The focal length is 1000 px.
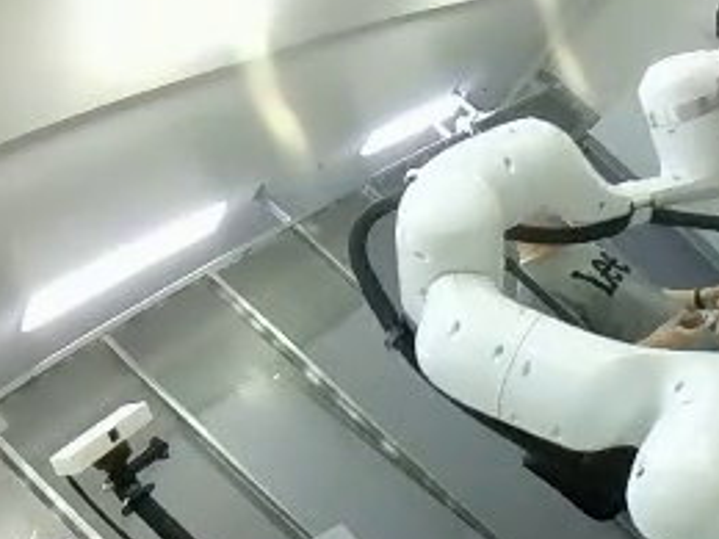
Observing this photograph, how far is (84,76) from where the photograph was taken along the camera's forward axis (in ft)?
9.141

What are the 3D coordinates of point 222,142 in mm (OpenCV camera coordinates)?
(-523, -488, 3727)

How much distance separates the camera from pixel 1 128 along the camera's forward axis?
2624 millimetres

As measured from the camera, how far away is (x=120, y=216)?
3452mm

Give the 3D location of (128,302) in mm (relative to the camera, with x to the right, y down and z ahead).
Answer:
(-870, 106, 3664)

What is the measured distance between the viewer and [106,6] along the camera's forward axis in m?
2.650

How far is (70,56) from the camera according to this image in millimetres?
2678

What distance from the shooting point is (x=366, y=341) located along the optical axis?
4158 mm

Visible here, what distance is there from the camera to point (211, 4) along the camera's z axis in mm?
3034

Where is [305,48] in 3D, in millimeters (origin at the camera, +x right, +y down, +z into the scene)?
(-220, -850, 3748)

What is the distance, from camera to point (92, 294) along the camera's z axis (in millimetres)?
3582

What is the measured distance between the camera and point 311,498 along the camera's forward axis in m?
3.507
